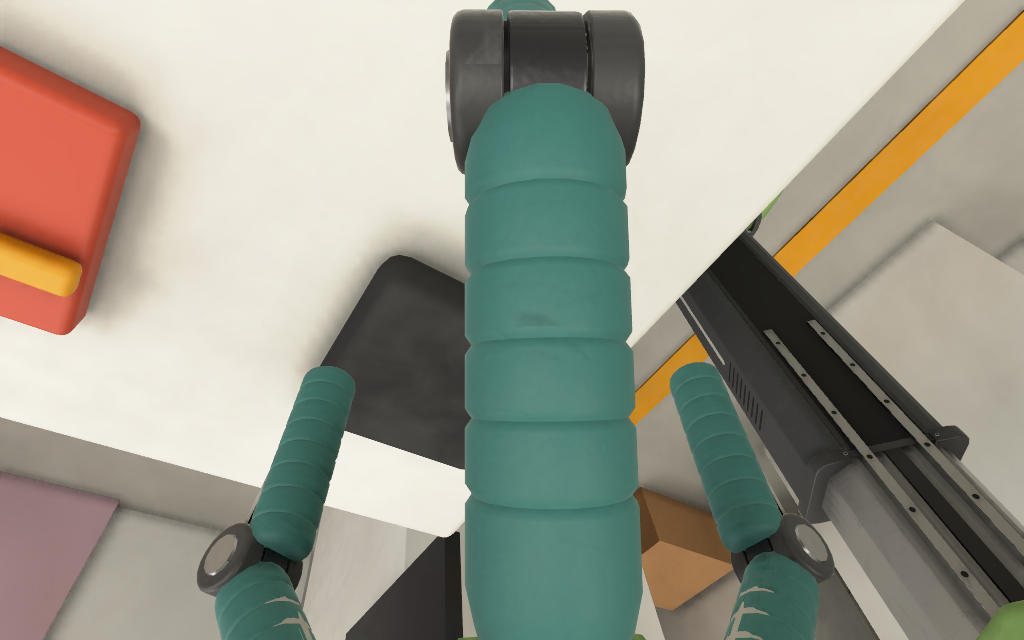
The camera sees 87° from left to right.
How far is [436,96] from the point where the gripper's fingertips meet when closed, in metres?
0.182

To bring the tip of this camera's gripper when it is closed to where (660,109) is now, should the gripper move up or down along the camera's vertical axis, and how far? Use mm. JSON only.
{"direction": "up", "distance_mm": 107}

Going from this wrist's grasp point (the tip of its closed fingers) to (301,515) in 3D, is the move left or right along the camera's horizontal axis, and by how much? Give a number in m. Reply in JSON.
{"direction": "left", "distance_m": 0.046}

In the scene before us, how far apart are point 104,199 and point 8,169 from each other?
0.123ft

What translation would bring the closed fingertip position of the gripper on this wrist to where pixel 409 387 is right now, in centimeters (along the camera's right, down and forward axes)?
(-6.7, 4.9, 21.6)

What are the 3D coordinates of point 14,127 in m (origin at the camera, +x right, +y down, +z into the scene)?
(-0.220, -0.085, 0.239)

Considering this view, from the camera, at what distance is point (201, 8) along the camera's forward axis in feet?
0.791

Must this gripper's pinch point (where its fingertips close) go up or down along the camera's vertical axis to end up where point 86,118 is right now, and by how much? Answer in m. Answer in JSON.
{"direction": "up", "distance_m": 0.084}

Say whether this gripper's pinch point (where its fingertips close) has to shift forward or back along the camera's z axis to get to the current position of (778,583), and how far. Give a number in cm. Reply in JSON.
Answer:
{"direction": "back", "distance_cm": 2.8}

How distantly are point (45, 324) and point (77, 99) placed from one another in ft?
0.433

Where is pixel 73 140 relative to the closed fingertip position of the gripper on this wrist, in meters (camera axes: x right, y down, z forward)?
(-0.199, -0.075, 0.113)

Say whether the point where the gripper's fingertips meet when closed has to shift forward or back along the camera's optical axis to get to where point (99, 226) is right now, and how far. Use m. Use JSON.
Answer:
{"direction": "forward", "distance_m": 0.142}

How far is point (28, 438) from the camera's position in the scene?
60.91 inches

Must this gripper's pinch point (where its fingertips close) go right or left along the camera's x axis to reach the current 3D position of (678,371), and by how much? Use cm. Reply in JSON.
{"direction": "right", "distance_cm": 4.4}

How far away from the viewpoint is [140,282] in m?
0.316

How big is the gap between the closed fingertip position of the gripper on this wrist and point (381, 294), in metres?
0.191

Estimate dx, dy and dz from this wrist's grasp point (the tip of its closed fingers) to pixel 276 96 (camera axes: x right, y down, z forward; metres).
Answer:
(-0.117, -0.104, 0.134)

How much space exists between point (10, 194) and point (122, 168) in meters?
0.050

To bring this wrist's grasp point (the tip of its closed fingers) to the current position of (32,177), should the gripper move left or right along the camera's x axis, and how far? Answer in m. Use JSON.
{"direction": "left", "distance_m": 0.224}

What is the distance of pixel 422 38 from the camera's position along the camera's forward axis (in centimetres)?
25.7
